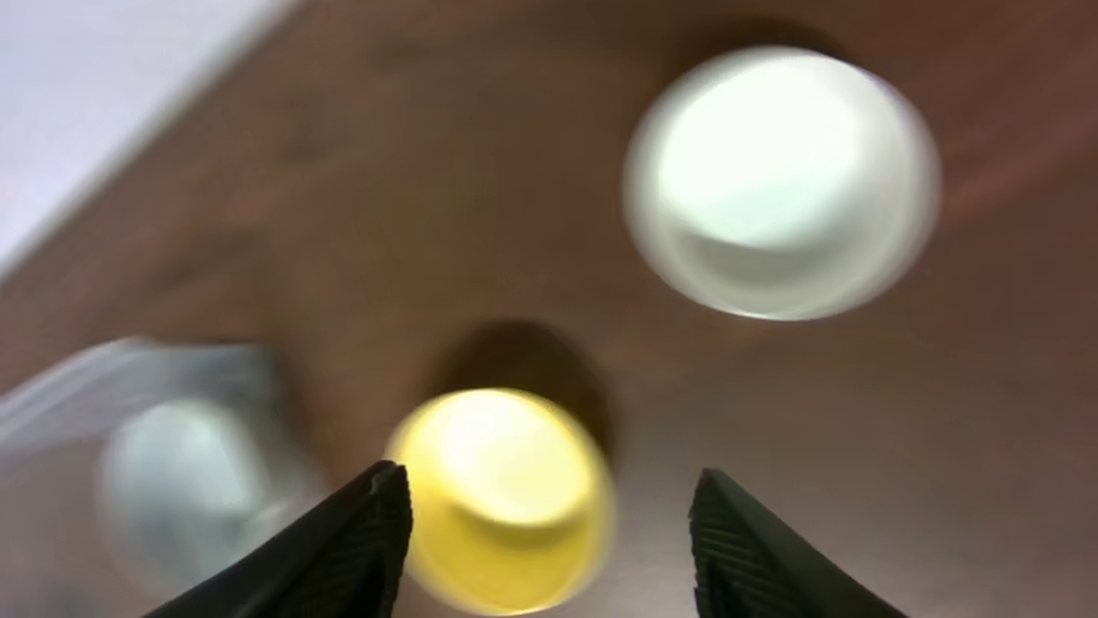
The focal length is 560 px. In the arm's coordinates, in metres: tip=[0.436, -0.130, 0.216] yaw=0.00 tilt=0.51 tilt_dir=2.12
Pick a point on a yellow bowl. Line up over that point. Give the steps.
Yellow bowl: at (508, 478)
Spot straight below the gripper: (660, 371)
Gap right in the picture ≈ -0.090 m
Gap up in the picture ≈ -0.068 m
Picture right, in the arm's axes = (cos(yaw), sin(yaw)) = (cos(0.00), sin(0.00)) = (1.000, 0.000)
Picture up, in the arm's axes = (-sin(yaw), cos(yaw)) = (0.000, 1.000)
Move = gap right × picture right + gap up × picture up = -0.090 × (1.000, 0.000) + (-0.068) × (0.000, 1.000) = (-0.090, -0.068) m
New position = tip + move = (0.436, -0.130) + (-0.090, -0.068) = (0.346, -0.198) m
Distance to move = √((-0.090)² + (-0.068)²) = 0.113 m
Lined up to begin with (within 0.02 m)? 0.113 ≥ 0.02, so no
